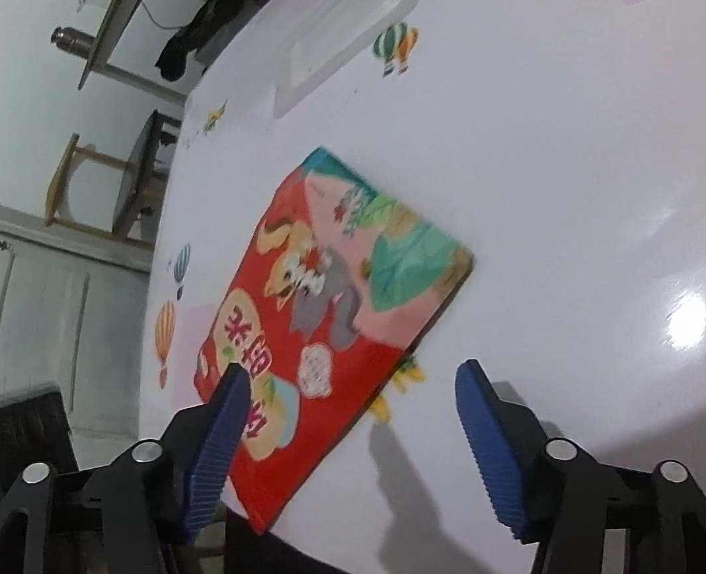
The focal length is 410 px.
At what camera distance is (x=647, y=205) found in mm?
102

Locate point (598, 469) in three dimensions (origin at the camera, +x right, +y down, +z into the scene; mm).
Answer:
(50, 38, 67)

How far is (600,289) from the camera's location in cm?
11.0

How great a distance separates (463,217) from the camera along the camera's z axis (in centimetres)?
15.5

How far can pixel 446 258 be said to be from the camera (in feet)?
0.493

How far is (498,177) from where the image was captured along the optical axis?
0.482 ft

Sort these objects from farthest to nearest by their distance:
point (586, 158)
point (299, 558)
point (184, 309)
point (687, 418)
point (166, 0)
point (166, 0), point (184, 309), point (299, 558), point (586, 158), point (687, 418)

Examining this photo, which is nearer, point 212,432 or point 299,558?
point 212,432

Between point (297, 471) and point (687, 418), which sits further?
point (297, 471)

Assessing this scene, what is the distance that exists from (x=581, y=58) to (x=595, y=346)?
0.112 m

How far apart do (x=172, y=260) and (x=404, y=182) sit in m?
0.318

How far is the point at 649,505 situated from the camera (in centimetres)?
5.7

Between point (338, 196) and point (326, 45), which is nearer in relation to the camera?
point (338, 196)

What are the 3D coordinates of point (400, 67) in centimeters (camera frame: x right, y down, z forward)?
(2.6, -12.3, 20.3)

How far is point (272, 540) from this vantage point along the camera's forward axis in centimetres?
19.6

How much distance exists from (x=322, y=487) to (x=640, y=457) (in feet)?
0.460

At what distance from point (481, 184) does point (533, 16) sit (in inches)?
3.54

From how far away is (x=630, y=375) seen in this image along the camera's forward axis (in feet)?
0.320

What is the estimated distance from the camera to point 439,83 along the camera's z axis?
0.179m

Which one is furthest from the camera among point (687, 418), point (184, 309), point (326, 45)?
point (184, 309)

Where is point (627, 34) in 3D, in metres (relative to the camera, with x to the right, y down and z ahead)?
(0.108, -0.099, 0.109)

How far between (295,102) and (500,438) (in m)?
0.277

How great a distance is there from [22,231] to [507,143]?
1.730 m
